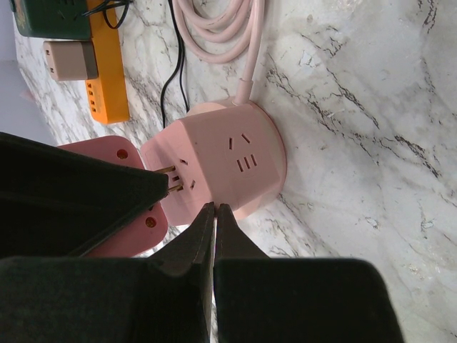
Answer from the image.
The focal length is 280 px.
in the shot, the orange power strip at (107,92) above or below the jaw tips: Above
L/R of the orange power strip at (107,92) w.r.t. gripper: Left
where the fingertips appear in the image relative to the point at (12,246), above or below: Above
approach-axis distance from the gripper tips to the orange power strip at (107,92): 8.5 in
